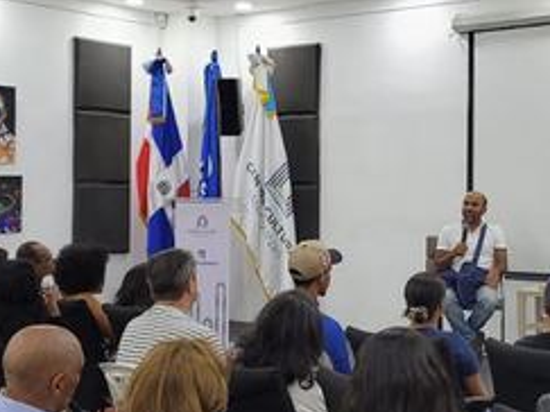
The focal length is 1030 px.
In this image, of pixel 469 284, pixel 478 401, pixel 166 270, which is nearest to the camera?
pixel 478 401

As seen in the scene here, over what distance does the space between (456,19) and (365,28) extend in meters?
0.96

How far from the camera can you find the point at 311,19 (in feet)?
30.6

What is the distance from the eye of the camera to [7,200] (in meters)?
8.59

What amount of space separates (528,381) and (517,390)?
0.09 m

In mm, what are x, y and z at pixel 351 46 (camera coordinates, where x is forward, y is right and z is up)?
(9061, 684, 1414)

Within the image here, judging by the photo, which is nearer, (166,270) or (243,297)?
(166,270)

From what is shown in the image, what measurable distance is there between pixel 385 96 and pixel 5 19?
127 inches

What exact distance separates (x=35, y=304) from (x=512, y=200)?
4493mm

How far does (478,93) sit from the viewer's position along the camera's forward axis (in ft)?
27.0

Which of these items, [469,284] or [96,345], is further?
[469,284]

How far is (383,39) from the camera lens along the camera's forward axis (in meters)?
8.85

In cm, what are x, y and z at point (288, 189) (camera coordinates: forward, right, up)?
(919, 13, 15)

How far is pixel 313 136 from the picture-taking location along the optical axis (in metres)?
9.33

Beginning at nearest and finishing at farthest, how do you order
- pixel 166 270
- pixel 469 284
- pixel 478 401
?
pixel 478 401, pixel 166 270, pixel 469 284

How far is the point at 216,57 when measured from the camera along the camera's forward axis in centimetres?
962

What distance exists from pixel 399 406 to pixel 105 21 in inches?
308

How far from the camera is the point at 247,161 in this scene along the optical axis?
30.3ft

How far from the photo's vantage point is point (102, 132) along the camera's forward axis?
924 cm

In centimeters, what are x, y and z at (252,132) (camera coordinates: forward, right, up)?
(928, -20, 66)

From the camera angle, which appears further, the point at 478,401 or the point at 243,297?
the point at 243,297

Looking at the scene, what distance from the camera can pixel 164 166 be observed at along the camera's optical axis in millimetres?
9405

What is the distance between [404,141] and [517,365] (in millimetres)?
5189
